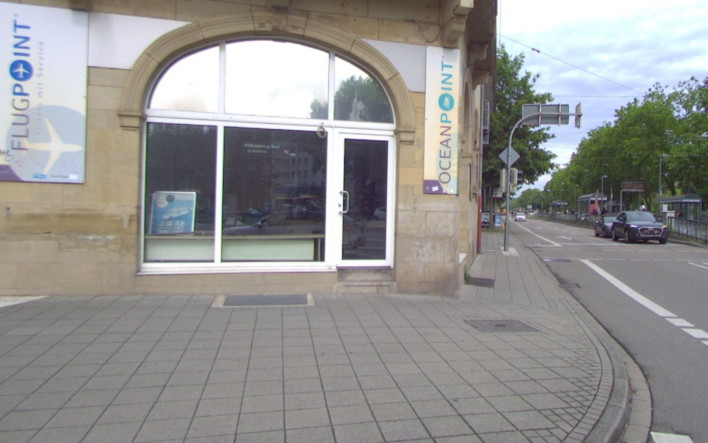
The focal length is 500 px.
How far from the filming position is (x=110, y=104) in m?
7.08

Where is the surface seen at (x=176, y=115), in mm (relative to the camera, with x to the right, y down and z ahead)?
(-2509, -1469, 7437)

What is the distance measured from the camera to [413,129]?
300 inches

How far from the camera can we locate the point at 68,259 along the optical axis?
7055mm

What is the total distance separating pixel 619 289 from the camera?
10093mm

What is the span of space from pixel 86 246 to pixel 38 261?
1.89 feet

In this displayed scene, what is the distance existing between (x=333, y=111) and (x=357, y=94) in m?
0.46

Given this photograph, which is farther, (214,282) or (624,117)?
(624,117)

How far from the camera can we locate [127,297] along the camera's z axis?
23.0 ft

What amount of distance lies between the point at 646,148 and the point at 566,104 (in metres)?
58.4

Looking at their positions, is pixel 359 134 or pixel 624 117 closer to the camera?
pixel 359 134

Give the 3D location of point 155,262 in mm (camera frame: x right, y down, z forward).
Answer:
(-2780, 549, 7465)

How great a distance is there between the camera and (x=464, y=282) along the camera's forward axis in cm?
981

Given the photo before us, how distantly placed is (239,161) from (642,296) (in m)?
9.48

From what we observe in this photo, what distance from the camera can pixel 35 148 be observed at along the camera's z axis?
6962mm

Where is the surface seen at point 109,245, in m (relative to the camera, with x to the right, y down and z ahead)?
(-3.27, 0.31, 7.14)

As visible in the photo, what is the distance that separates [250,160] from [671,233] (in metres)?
24.4

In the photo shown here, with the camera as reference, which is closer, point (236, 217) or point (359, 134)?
point (359, 134)

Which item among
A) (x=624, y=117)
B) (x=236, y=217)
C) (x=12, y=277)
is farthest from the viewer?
(x=624, y=117)

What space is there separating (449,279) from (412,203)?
4.24 ft

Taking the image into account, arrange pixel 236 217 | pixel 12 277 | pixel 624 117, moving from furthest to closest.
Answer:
pixel 624 117, pixel 236 217, pixel 12 277

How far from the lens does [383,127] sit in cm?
786

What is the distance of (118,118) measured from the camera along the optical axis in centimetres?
710
